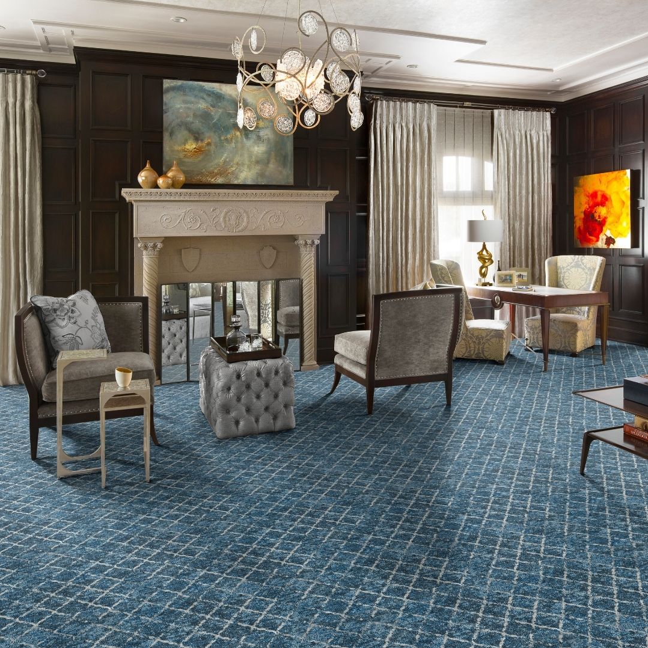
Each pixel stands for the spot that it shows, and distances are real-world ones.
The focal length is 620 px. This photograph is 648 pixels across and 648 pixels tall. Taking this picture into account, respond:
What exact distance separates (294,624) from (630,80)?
7464 millimetres

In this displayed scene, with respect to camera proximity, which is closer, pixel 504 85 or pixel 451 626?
pixel 451 626

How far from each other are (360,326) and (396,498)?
415cm

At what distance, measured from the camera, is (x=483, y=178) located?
805 cm

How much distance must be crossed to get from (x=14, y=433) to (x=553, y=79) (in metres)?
7.00

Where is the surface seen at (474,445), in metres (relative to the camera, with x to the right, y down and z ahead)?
(1.01, 0.81, 4.16)

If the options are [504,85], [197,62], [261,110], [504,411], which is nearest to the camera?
[261,110]

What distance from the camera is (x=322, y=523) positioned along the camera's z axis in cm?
303

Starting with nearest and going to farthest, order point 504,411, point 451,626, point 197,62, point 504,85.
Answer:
1. point 451,626
2. point 504,411
3. point 197,62
4. point 504,85

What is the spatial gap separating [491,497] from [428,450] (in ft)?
2.54

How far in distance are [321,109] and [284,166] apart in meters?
2.59

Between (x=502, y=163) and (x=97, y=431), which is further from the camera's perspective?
(x=502, y=163)

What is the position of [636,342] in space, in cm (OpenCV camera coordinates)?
(382, 23, 757)

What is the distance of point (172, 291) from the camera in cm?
603

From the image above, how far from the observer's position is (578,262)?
24.4 ft

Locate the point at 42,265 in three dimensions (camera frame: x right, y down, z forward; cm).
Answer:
(-275, -57, 605)

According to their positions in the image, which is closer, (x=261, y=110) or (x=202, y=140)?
(x=261, y=110)

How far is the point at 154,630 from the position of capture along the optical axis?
218cm

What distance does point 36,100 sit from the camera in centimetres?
592

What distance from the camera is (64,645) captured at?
82.6 inches

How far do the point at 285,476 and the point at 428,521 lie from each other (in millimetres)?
948

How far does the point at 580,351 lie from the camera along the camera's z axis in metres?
7.08

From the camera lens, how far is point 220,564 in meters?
2.63
